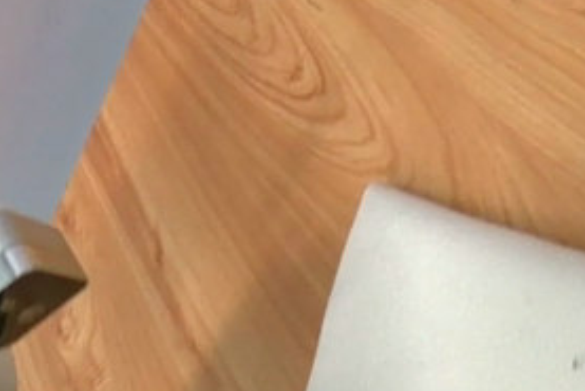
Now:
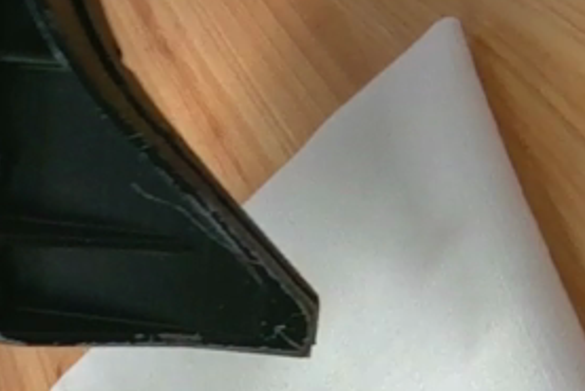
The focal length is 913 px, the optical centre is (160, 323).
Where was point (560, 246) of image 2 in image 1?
out of view
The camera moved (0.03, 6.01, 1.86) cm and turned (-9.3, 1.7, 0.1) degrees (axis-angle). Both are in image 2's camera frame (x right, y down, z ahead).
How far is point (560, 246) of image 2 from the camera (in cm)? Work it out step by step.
Match in image 1: out of view, so can't triangulate
Depth ≈ 23.0 cm
